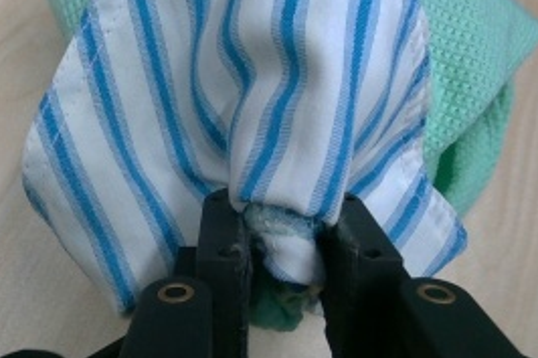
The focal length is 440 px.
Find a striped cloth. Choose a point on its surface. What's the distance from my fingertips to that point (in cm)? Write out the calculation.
Where the fingertips would meet: at (280, 221), depth ≈ 11.2 cm
Striped cloth: at (241, 77), depth ≈ 8.6 cm
Forward = object depth - fingertip depth = 8.6 - 11.2 = -2.6 cm
Right of the fingertips ≈ -1.0 cm
Down from the fingertips ≈ -3.0 cm
Total distance = sqrt(forward^2 + right^2 + down^2) = sqrt((-2.6)^2 + (-1.0)^2 + (-3.0)^2) = 4.1 cm
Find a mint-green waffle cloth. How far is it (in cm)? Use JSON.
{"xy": [486, 33], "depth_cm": 10.8}
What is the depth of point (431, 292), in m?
0.072
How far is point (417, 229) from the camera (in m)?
0.099
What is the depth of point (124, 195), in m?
0.096
